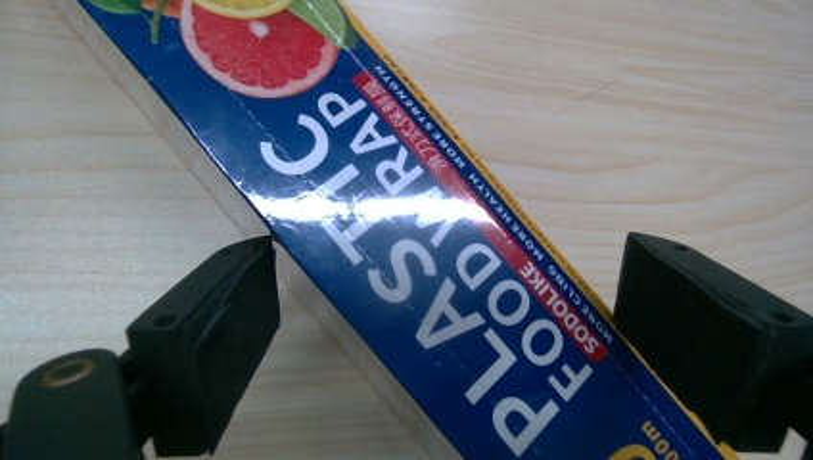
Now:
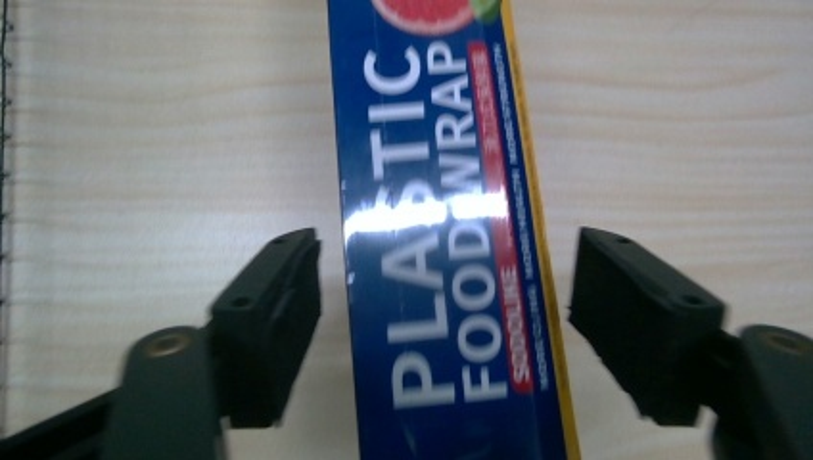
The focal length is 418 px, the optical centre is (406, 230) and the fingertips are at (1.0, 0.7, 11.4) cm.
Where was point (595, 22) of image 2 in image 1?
[486, 96]
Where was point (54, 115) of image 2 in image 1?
out of view
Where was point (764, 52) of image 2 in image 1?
[645, 140]
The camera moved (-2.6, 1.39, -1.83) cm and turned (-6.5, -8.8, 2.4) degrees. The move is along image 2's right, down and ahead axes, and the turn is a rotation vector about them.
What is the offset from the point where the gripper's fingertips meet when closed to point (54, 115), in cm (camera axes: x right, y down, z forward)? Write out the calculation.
In image 1: out of view, so can't triangulate
Estimated depth: about 14.2 cm
Right of the camera = (x - centre x) * depth / focal length = (54 - 406) * 14.2 / 418 = -12.0 cm
Down from the camera = (y - centre y) * depth / focal length = (115 - 230) * 14.2 / 418 = -3.9 cm
Offset = (right, down, depth) - fingertips = (-12.0, -3.9, 14.2) - (1.0, 0.7, 11.4) = (-13.0, -4.6, 2.8) cm
Between the fingers? no
